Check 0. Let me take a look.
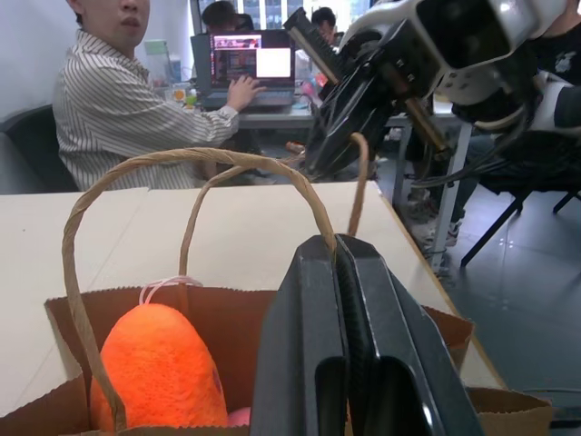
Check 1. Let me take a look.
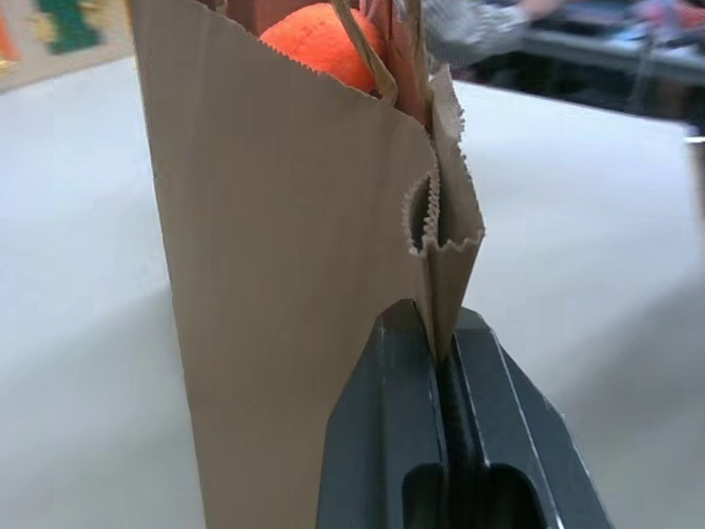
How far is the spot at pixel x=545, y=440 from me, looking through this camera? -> Around 0.060 m.
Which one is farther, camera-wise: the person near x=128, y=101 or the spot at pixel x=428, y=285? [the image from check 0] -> That would be the person near x=128, y=101.
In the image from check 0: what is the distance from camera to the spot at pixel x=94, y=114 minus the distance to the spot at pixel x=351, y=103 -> Approximately 0.653 m.
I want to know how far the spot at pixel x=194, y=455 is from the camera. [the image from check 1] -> Estimated at 0.195 m.
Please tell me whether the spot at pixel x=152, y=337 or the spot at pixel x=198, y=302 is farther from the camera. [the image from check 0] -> That would be the spot at pixel x=198, y=302.
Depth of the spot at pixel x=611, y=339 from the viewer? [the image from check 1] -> That's 0.269 m.
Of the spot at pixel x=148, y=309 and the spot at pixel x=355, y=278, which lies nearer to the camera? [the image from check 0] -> Pretty sure it's the spot at pixel x=355, y=278.
